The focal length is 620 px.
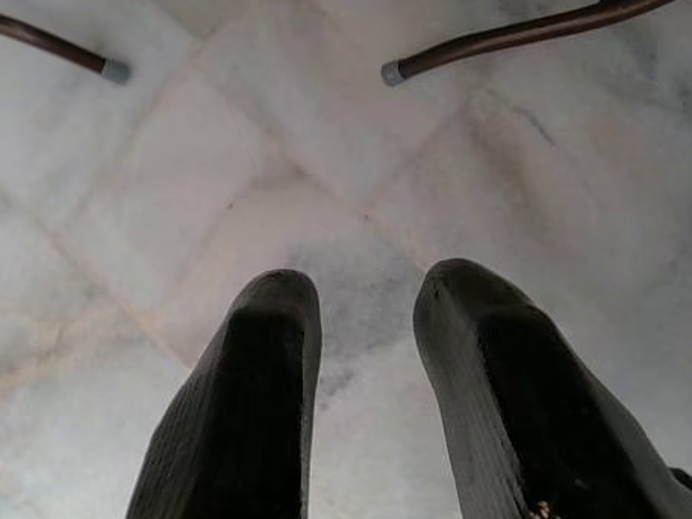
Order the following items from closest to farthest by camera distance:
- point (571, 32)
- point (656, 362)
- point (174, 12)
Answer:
point (571, 32) < point (656, 362) < point (174, 12)

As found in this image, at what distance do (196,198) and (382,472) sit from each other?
36.4 cm

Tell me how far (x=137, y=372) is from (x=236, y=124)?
0.30 m

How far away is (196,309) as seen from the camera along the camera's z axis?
68.8 centimetres

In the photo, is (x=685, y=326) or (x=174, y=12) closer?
(x=685, y=326)

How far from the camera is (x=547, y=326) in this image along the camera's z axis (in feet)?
0.24

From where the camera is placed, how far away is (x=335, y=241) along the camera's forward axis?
686 mm

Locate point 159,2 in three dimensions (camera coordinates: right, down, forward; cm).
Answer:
(-23.4, -32.3, 75.5)

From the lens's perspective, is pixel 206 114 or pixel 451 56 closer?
pixel 451 56

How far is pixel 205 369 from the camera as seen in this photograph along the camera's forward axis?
70 mm

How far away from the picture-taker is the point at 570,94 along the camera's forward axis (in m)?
0.69

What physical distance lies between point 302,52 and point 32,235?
0.39 metres

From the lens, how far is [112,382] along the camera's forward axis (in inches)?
26.99

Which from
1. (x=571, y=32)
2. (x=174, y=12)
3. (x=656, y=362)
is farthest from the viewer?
(x=174, y=12)

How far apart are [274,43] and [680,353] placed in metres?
0.56

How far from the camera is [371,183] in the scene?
692mm

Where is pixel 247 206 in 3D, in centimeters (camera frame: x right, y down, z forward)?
(-11.2, -6.0, 69.7)

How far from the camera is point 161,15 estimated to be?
2.460 ft

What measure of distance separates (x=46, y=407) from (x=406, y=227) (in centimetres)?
45.4

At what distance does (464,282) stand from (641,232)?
65.4cm

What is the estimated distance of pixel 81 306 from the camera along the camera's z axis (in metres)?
0.70

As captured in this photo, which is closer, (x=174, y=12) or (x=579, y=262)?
(x=579, y=262)

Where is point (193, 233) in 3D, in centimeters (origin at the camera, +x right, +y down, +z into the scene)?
(-17.5, -2.9, 69.8)
